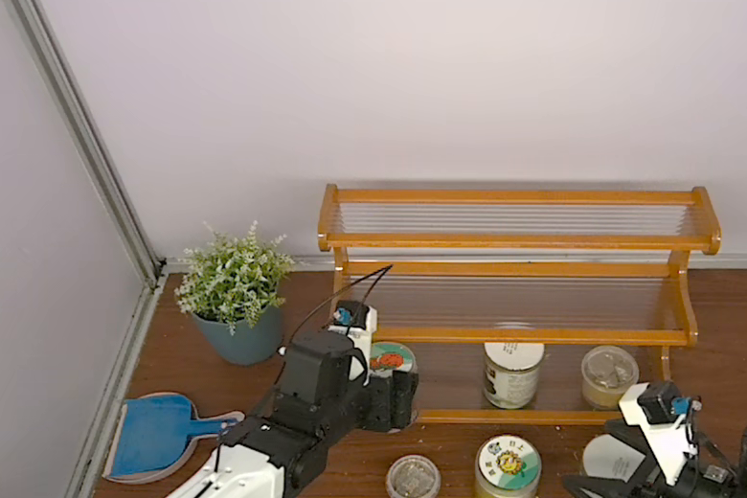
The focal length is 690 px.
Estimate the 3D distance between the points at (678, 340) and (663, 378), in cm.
12.5
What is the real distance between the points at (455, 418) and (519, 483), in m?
0.175
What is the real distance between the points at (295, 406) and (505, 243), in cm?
34.0
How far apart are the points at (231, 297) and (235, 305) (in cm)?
1.4
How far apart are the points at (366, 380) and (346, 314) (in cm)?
8.0
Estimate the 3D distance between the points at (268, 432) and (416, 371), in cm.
27.3
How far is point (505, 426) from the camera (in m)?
1.023
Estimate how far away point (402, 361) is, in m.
0.874
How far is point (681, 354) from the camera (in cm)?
110.8
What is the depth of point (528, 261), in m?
1.299
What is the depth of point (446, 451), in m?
0.997
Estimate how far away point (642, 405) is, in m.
0.635
